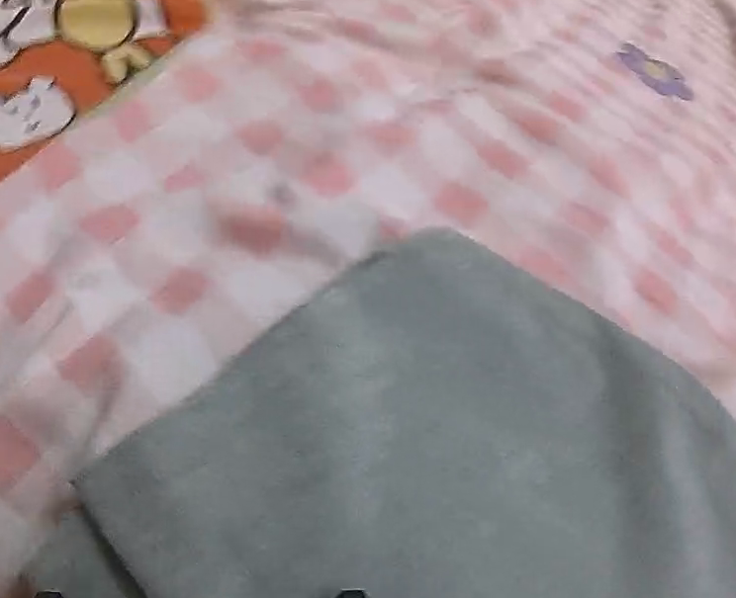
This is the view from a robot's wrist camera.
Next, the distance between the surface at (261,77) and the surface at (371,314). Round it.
13 cm
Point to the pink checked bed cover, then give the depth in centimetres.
(304,113), 23 cm
